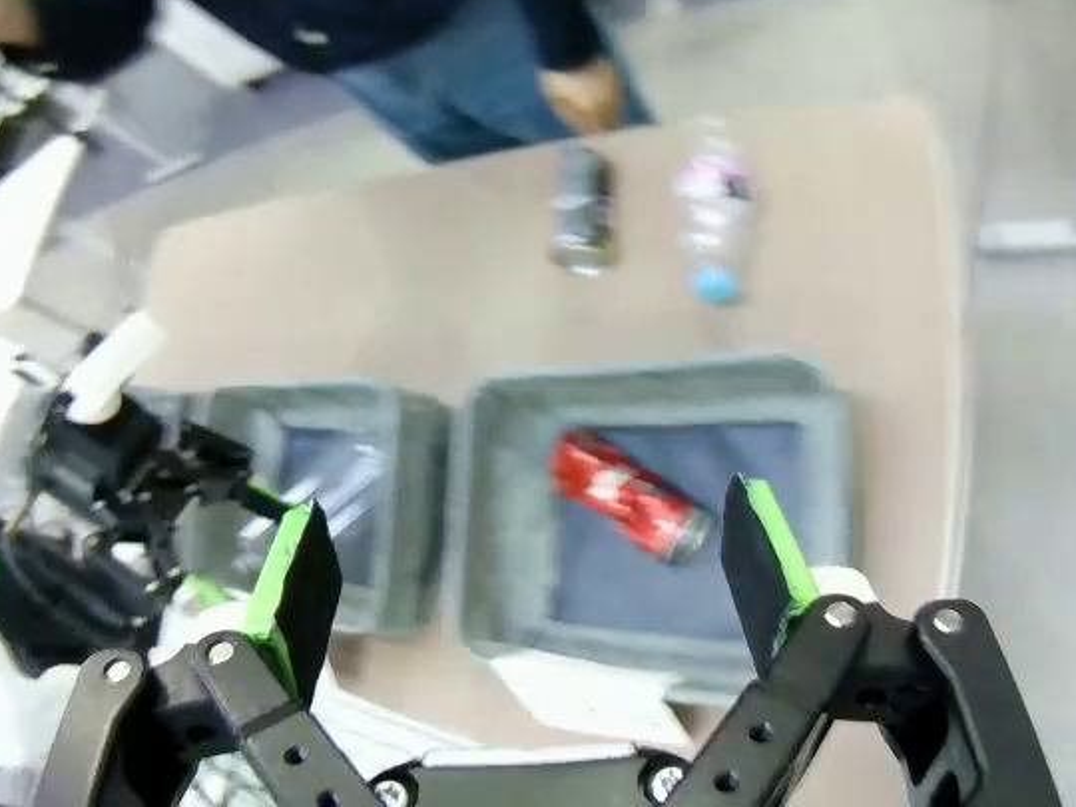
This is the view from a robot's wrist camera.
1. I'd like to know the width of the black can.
5.3 cm
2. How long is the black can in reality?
11.9 cm
